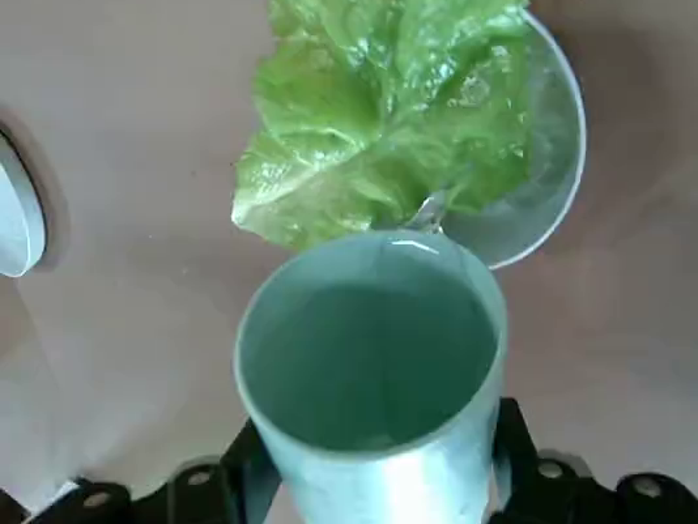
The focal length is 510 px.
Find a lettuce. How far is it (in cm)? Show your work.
Pixel: (386, 77)
Edge pixels: (254, 84), (528, 84)
Apparent span = 528 - 254 = 274 px
True span ≈ 10.8 cm
Distance from the camera = focal length * true span / apparent span = 510 * 10.8 / 274 = 20.1 cm
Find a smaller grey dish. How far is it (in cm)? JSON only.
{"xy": [556, 163], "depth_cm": 19.4}
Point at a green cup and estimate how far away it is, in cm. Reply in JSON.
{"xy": [373, 371], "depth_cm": 17.2}
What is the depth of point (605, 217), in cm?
23.4
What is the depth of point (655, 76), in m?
0.20
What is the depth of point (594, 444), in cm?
28.2
